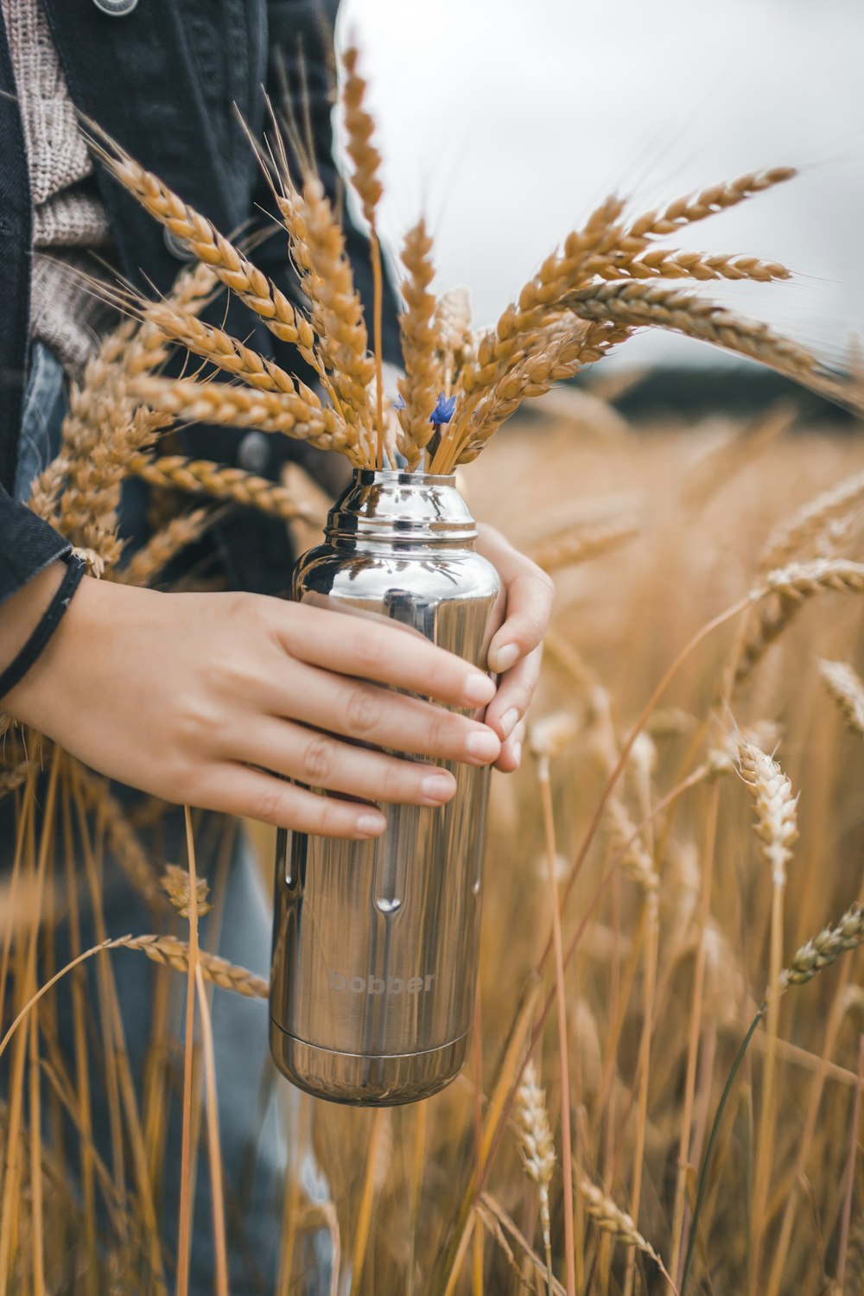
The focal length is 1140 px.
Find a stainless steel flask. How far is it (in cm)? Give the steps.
Position in the image: (425, 863)
Edge pixels: (368, 1102), (415, 474)
Size in the image = √((415 - 368)² + (1102 - 474)²) = 630 px
True size ≈ 23.5 cm
Distance from the camera = focal length × true size / size in the image = 1140 × 23.5 / 630 = 42.5 cm
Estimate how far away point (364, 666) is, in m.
0.386
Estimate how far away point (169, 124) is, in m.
0.543
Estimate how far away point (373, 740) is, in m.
0.401
